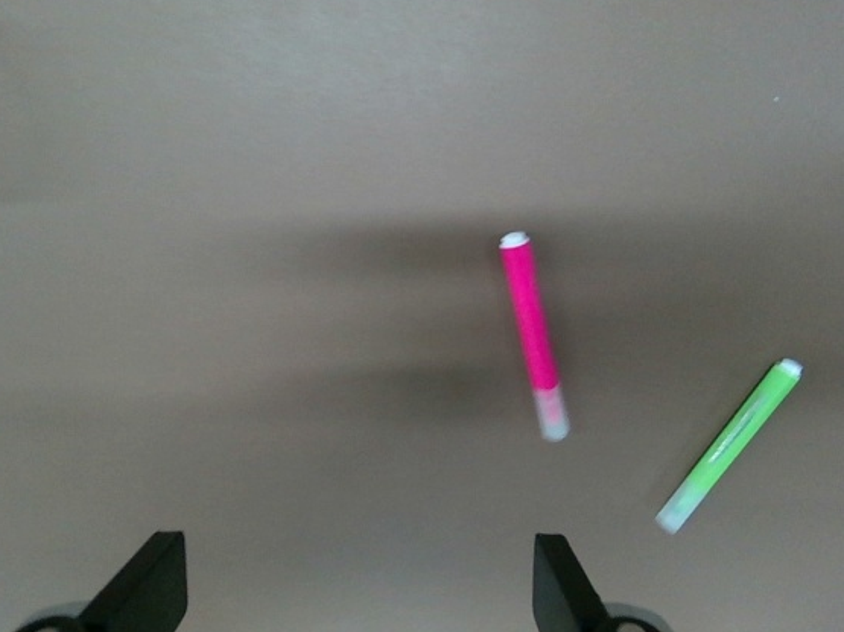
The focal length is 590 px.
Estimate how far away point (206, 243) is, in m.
0.335
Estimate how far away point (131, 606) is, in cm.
11.9
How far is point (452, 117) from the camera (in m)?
0.309
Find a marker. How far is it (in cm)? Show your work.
Position in the image: (783, 374)
Edge pixels: (661, 526), (794, 362)
Span in pixels = sqrt((794 - 661)**2 + (526 - 362)**2) = 211 px
True span ~ 13.8 cm
Distance from the camera = focal length * true span / span in pixels = 590 * 13.8 / 211 = 38.6 cm
